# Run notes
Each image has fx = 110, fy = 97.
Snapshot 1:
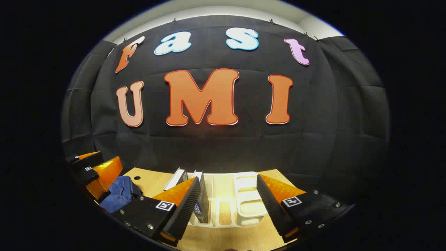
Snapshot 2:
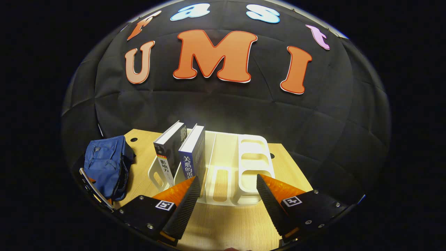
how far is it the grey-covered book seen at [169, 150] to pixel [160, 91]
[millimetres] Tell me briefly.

Roughly 415 mm.

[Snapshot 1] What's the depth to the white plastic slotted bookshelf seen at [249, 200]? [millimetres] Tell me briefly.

Somewhere near 296 mm.

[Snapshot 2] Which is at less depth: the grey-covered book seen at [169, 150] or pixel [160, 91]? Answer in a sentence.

The grey-covered book seen at [169, 150] is in front.

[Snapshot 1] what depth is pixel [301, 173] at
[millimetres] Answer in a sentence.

I'd estimate 639 mm.

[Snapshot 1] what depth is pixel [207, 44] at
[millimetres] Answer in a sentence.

The depth is 424 mm.

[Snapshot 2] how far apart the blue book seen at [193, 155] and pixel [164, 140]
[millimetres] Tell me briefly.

About 83 mm, straight-line.

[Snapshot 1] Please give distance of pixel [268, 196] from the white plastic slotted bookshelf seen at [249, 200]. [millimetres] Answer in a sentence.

I'd say 282 mm.

